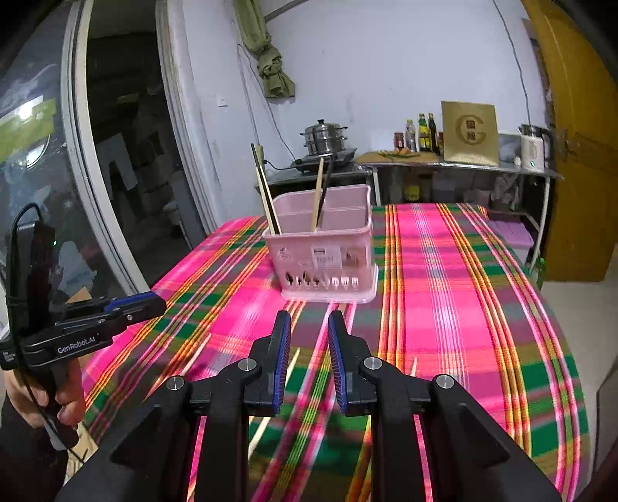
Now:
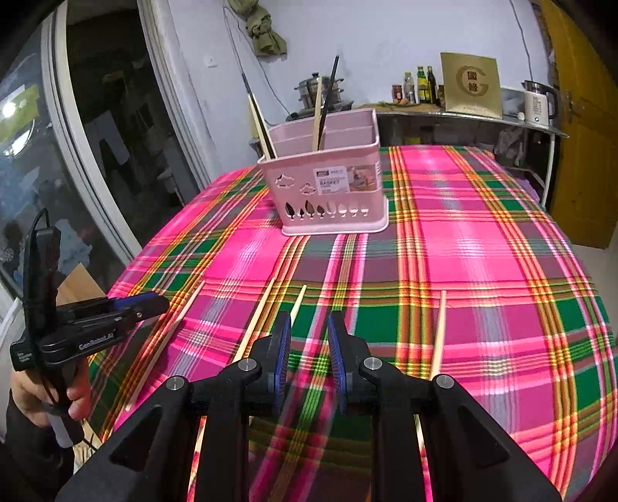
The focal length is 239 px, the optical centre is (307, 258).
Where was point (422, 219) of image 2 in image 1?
[407, 289]
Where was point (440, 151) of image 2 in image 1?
[433, 211]
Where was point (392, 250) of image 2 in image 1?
[376, 321]
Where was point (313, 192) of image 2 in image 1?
[310, 266]
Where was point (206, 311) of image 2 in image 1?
[212, 362]
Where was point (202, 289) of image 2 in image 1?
[209, 342]
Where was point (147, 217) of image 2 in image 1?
[147, 243]
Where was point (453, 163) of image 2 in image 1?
[444, 224]
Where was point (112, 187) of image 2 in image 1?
[118, 209]
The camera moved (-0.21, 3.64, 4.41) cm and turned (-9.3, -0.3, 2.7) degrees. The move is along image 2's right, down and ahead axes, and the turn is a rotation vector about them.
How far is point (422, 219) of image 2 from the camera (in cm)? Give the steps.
Same point in image 1: (407, 289)
Lens distortion: too large to triangulate
Depth by eye ≈ 27.6 cm
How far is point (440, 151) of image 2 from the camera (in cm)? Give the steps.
Same point in image 1: (433, 211)
Lens distortion: too large to triangulate
Depth by eye ≈ 45.8 cm
